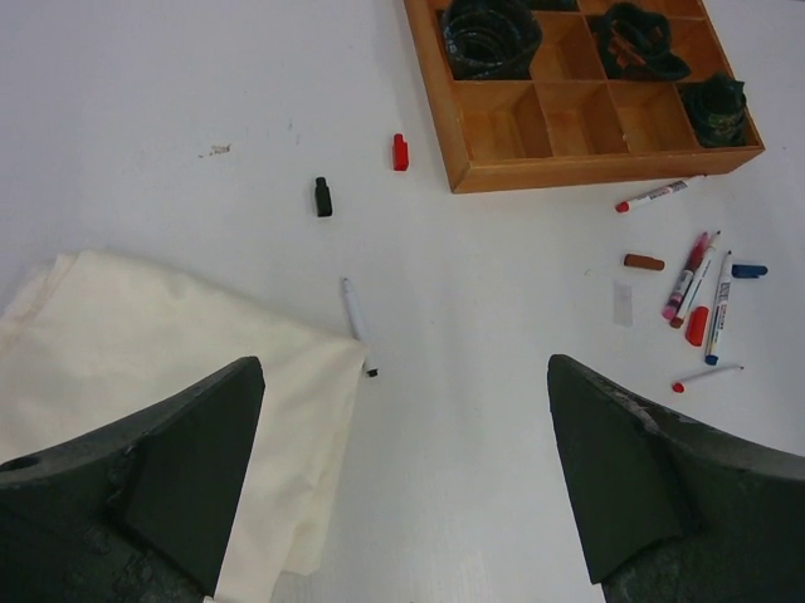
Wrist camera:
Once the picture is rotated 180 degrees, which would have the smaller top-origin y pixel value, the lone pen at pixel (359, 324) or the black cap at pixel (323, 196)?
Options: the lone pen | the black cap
the lone pen
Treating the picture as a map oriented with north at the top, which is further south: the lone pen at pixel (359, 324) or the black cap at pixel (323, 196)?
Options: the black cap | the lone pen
the lone pen
